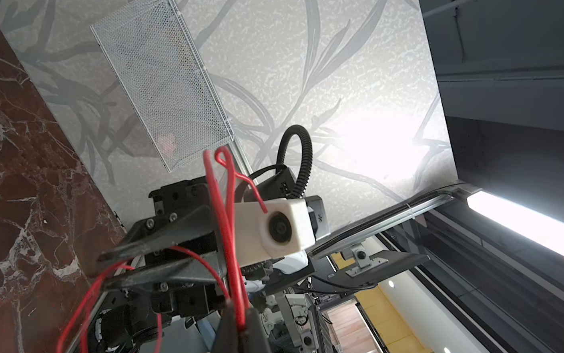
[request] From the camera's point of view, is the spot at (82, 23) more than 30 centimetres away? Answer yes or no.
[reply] Yes.
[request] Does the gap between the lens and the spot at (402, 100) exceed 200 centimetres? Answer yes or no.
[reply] No.
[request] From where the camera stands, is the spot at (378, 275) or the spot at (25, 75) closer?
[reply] The spot at (25, 75).
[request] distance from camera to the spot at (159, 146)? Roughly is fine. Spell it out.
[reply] Sixty-one centimetres.
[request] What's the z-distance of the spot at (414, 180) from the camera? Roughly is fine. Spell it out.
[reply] Eighty-nine centimetres.
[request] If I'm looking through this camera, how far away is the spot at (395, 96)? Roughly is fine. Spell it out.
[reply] Eighty centimetres.
